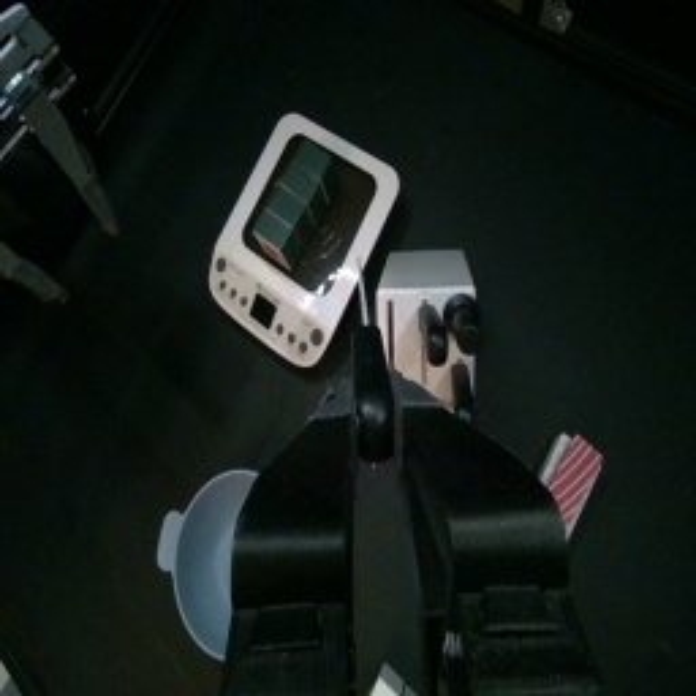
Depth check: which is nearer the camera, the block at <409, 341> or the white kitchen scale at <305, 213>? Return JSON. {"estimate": "block"}
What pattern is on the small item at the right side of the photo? It has red and white stripes.
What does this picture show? A black gripper holds a dark-handled tool over a dark surface with a white device with buttons, a pale holder with black-handled items, a bowl and a small patterned item.
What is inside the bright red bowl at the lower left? The bowl is pale blue, not red.
